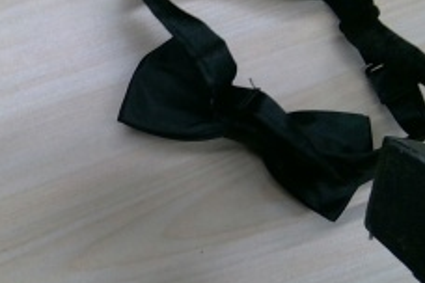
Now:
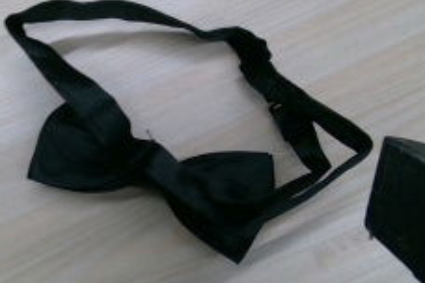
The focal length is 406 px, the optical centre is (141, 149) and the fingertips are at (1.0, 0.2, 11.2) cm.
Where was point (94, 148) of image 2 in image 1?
[188, 94]
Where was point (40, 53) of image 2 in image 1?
out of view
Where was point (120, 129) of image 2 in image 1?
[228, 72]
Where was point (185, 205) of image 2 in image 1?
[295, 155]
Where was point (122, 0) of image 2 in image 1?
out of view
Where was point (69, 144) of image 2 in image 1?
[163, 88]
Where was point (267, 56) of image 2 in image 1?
[375, 13]
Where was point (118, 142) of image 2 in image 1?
[223, 86]
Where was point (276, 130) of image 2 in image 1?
[372, 92]
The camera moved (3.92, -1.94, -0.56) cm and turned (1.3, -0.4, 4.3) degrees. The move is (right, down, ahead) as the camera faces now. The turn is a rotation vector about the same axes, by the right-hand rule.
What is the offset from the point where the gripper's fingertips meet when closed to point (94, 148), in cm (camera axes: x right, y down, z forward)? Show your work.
Same point in image 1: (188, 94)
Lens distortion: small
Corrected for the turn = (188, 94) rotated by (-1.3, 0.4, -4.3) degrees = (187, 100)
Disparity in x = 187 - 94 = 93 px
Pixels from centre = 187 - 141 = 46 px
Depth = (focal length * move right - pixels from centre * move ahead) / disparity = (406 * 3.92 - 46 * (-0.56)) / 93 = (1591.52 - (-25.76)) / 93 = 1617.28 / 93 = 17.4 cm
Right of the camera = (x - centre x) * depth / focal length = (94 - 141) * 17.4 / 406 = -2.0 cm
Down from the camera = (y - centre y) * depth / focal length = (148 - 149) * 17.4 / 406 = 0.0 cm
From the fingertips = (right, down, depth) - fingertips = (-2.0, 0.0, 17.4) - (1.0, 0.2, 11.2) = (-3.0, -0.2, 6.2) cm
If I closed now, would that point be between the fingertips? no
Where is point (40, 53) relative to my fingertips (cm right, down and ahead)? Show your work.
Same point in image 1: out of view, so can't triangulate
Depth by eye: about 16.1 cm
Right of the camera = (x - centre x) * depth / focal length = (40 - 141) * 16.1 / 406 = -4.0 cm
Down from the camera = (y - centre y) * depth / focal length = (53 - 149) * 16.1 / 406 = -3.8 cm
From the fingertips = (right, down, depth) - fingertips = (-4.0, -3.8, 16.1) - (1.0, 0.2, 11.2) = (-5.0, -4.0, 4.9) cm
If I closed now, would that point be between the fingertips? no
